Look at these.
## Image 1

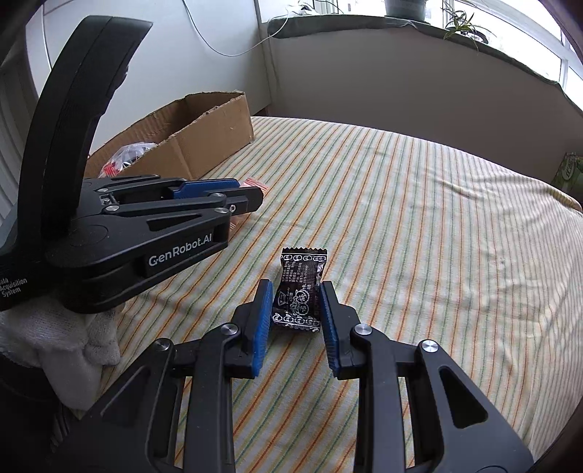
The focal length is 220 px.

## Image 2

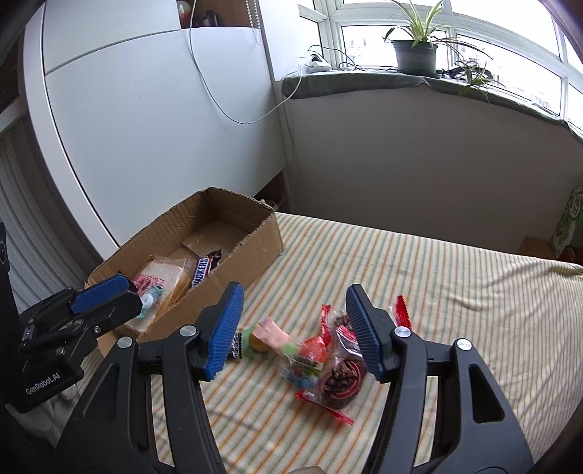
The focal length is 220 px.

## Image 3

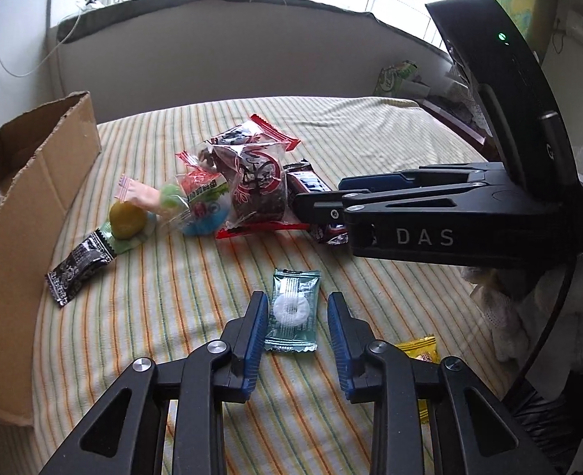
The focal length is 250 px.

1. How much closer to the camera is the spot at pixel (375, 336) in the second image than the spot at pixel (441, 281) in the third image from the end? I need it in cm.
5.1
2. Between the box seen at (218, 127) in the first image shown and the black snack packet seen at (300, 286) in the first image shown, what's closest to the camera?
black snack packet
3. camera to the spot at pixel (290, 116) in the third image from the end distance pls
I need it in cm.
74.7
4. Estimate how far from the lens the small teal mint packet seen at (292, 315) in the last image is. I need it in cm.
11.9
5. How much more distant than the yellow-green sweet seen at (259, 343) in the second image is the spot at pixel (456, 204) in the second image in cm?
38.4
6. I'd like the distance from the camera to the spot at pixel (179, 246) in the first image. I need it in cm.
7.7
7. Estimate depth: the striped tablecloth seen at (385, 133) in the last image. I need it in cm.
30.0
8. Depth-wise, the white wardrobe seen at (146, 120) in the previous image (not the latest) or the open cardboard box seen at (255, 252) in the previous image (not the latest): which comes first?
open cardboard box
